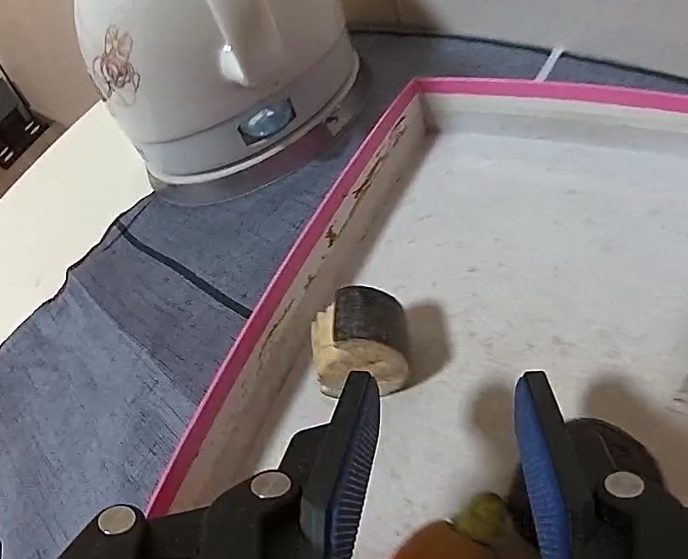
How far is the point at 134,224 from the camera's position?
11.48 inches

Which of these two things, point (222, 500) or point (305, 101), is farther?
point (305, 101)

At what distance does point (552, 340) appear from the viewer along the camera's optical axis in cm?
16.2

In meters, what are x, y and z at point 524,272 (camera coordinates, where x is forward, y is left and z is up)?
(0.182, -0.065, 0.002)

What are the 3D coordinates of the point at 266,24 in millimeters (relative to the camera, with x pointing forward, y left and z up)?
(171, 31, 90)

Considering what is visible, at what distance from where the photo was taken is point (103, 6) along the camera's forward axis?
20.4cm

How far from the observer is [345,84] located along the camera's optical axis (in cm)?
27.8

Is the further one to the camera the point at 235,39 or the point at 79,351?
the point at 79,351

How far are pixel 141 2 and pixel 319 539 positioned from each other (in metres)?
0.221

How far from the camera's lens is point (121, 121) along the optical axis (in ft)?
0.836

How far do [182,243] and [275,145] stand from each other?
2.75 inches

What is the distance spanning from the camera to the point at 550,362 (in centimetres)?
15.8

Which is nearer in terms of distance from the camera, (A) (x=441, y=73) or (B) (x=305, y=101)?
(B) (x=305, y=101)

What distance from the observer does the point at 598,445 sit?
0.079 meters

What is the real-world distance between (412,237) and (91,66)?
0.613ft

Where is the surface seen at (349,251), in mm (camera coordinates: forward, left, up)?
(211, -2, 11)

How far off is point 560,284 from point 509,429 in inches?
2.24

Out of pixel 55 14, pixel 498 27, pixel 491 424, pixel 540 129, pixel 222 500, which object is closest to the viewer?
pixel 222 500

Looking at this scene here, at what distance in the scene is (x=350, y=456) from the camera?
8.8cm

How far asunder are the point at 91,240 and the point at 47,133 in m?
1.566

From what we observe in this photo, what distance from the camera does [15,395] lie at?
239 millimetres

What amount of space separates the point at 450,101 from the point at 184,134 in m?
0.132

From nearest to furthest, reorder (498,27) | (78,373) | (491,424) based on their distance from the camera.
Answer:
(491,424)
(78,373)
(498,27)
